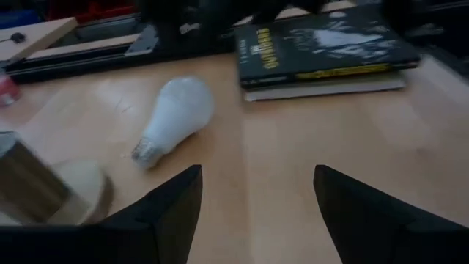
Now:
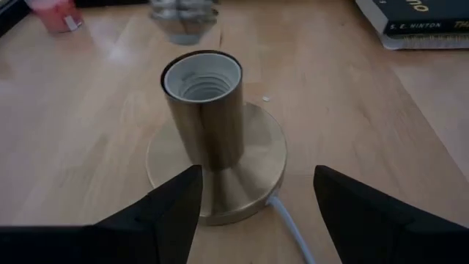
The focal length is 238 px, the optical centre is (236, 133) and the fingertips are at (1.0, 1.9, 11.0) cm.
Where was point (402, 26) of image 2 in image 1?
[252, 81]
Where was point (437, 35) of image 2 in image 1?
[285, 86]
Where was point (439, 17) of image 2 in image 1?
[281, 71]
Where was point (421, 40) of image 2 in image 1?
[272, 91]
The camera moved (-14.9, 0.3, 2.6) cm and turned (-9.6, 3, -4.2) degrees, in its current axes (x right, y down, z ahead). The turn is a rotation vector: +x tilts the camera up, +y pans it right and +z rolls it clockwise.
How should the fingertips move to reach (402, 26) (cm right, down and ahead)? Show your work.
Same point in image 1: (252, 81)
Lens distortion: small
Without the rotation = (252, 81) rotated by (9.6, -3, 4.2) degrees = (245, 38)
Shift in x = 245 − 402 = -157 px
Pixels from centre = 245 − 236 = 9 px
Depth = (focal length × move right − pixels from centre × move ahead) ÷ shift = (238 × (-14.9) − 9 × 2.6) ÷ (-157) = (-3546.2 − 23.4) ÷ (-157) = -3569.6 ÷ (-157) = 22.7 cm
Right of the camera ≈ 16.1 cm
Down from the camera ≈ -10.4 cm
From the fingertips = (right, down, depth) − fingertips = (16.1, -10.4, 22.7) − (1.0, 1.9, 11.0) = (15.1, -12.3, 11.7) cm
Between the fingers? no
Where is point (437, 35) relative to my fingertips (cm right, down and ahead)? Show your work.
Same point in image 1: (285, 86)
Lens distortion: small
Without the rotation = (285, 86) rotated by (9.6, -3, 4.2) degrees = (279, 47)
Shift in x = 279 − 437 = -158 px
Pixels from centre = 279 − 236 = 43 px
Depth = (focal length × move right − pixels from centre × move ahead) ÷ shift = (238 × (-14.9) − 43 × 2.6) ÷ (-158) = (-3546.2 − 111.8) ÷ (-158) = -3658 ÷ (-158) = 23.2 cm
Right of the camera ≈ 19.8 cm
Down from the camera ≈ -9.7 cm
From the fingertips = (right, down, depth) − fingertips = (19.8, -9.7, 23.2) − (1.0, 1.9, 11.0) = (18.8, -11.6, 12.2) cm
Between the fingers? no
